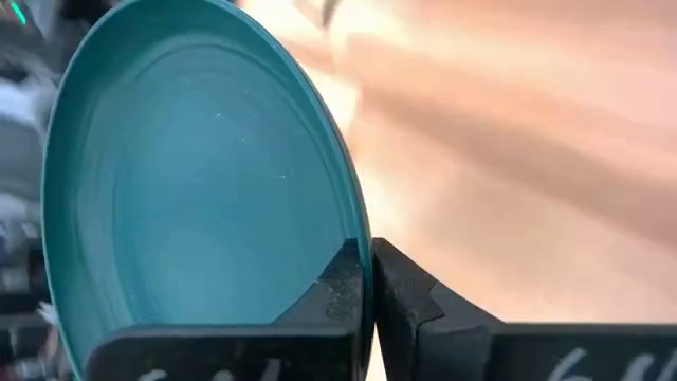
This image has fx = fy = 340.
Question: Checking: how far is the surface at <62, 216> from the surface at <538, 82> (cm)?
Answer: 32.2 centimeters

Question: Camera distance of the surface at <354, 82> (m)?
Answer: 0.348 meters

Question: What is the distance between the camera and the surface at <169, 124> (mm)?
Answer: 164 millimeters

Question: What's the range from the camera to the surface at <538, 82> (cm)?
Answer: 23.4 centimeters

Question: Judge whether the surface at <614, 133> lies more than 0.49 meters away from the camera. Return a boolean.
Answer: false

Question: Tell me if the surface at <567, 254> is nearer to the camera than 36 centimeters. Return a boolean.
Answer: true

